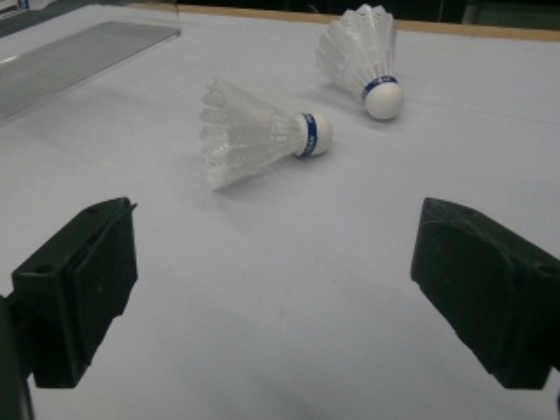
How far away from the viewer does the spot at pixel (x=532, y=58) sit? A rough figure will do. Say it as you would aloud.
thirty-four centimetres
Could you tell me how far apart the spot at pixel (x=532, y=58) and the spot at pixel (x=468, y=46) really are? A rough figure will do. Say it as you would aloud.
five centimetres
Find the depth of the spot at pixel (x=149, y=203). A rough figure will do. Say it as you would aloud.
twenty-two centimetres
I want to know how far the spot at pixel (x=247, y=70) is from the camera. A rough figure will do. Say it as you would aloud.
thirty-six centimetres
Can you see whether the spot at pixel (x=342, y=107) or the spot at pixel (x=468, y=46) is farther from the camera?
the spot at pixel (x=468, y=46)
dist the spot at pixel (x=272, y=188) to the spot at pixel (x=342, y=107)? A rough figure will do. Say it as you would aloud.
eleven centimetres
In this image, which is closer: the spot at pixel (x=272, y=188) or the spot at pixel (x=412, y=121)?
the spot at pixel (x=272, y=188)
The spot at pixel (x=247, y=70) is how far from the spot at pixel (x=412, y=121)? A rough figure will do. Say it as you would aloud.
sixteen centimetres
